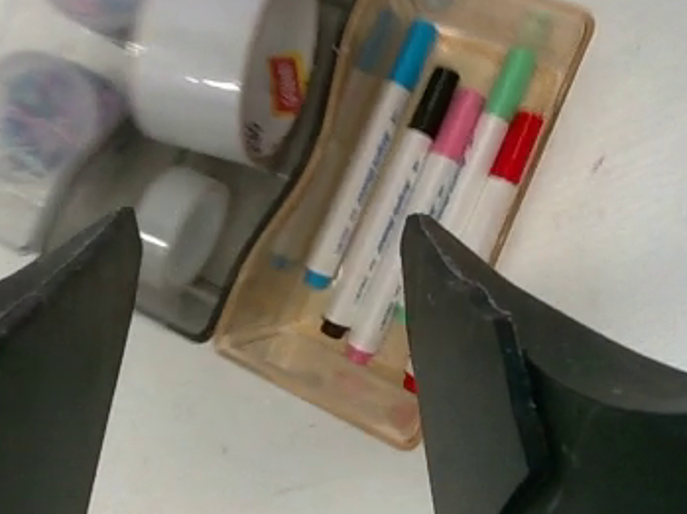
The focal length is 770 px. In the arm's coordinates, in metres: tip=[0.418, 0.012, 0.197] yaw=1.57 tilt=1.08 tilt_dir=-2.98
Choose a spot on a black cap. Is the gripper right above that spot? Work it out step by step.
Black cap: pixel (430, 111)
Going straight down, the gripper lands at: (411, 260)
Offset right in the image ≈ 0.010 m
Offset up in the image ≈ 0.062 m
Image right, in the arm's axes = (cos(yaw), sin(yaw)) = (cos(1.57), sin(1.57)) = (0.001, 1.000)
Image up, in the arm's axes = (-sin(yaw), cos(yaw)) = (-1.000, 0.001)
Move = offset right × image right + offset up × image up = 0.010 × (0.001, 1.000) + 0.062 × (-1.000, 0.001) = (-0.062, 0.010) m
Target = tip + move = (0.418, 0.012) + (-0.062, 0.010) = (0.356, 0.022) m
Distance to move = √((-0.062)² + 0.010²) = 0.063 m
Lined up (within 0.02 m)? 0.063 ≥ 0.02, so no
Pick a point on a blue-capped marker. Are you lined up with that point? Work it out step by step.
Blue-capped marker: pixel (369, 156)
Going straight down, the gripper lands at: (411, 260)
Offset right in the image ≈ -0.016 m
Offset up in the image ≈ 0.044 m
Image right, in the arm's axes = (cos(yaw), sin(yaw)) = (cos(1.57), sin(1.57)) = (0.001, 1.000)
Image up, in the arm's axes = (-sin(yaw), cos(yaw)) = (-1.000, 0.001)
Move = offset right × image right + offset up × image up = -0.016 × (0.001, 1.000) + 0.044 × (-1.000, 0.001) = (-0.044, -0.016) m
Target = tip + move = (0.418, 0.012) + (-0.044, -0.016) = (0.374, -0.004) m
Distance to move = √((-0.044)² + (-0.016)²) = 0.047 m
Lined up (within 0.02 m)? 0.047 ≥ 0.02, so no
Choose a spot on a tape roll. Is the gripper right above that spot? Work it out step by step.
Tape roll: pixel (180, 213)
Going straight down, the gripper lands at: (411, 260)
Offset right in the image ≈ -0.086 m
Offset up in the image ≈ 0.017 m
Image right, in the arm's axes = (cos(yaw), sin(yaw)) = (cos(1.57), sin(1.57)) = (0.001, 1.000)
Image up, in the arm's axes = (-sin(yaw), cos(yaw)) = (-1.000, 0.001)
Move = offset right × image right + offset up × image up = -0.086 × (0.001, 1.000) + 0.017 × (-1.000, 0.001) = (-0.017, -0.086) m
Target = tip + move = (0.418, 0.012) + (-0.017, -0.086) = (0.401, -0.074) m
Distance to move = √((-0.017)² + (-0.086)²) = 0.088 m
Lined up (within 0.02 m)? 0.088 ≥ 0.02, so no
